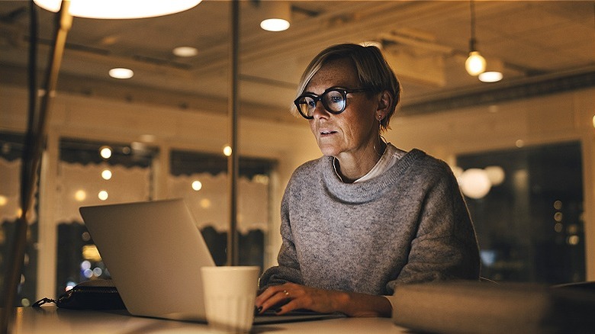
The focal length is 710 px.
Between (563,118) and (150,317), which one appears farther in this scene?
(563,118)

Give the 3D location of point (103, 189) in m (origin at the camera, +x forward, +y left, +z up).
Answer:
(6.20, 1.71, -0.20)

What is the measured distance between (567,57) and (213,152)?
3406mm

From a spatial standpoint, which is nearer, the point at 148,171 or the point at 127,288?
the point at 127,288

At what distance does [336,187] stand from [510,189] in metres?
4.96

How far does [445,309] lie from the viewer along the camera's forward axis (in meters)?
0.92

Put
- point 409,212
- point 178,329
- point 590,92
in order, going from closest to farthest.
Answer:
point 178,329, point 409,212, point 590,92

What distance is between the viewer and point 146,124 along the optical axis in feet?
20.6

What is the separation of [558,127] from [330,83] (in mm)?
4625

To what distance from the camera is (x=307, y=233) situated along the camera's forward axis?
171 cm

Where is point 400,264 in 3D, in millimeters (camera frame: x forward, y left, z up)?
(1563, -227, -217)

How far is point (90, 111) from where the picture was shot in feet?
19.5

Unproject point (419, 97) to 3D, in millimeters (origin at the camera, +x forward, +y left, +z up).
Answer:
(6676, -1159, 661)

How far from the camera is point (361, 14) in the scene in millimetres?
4430

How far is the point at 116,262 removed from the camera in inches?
46.8

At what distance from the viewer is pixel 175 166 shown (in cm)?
678

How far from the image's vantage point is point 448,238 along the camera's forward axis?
4.81 ft

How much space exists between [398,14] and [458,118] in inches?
97.9

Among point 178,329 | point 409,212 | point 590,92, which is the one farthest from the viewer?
point 590,92

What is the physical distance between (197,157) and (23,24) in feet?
8.36

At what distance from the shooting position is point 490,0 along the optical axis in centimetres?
404

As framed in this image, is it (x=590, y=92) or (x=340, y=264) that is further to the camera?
(x=590, y=92)

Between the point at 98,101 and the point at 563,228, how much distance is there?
406 cm
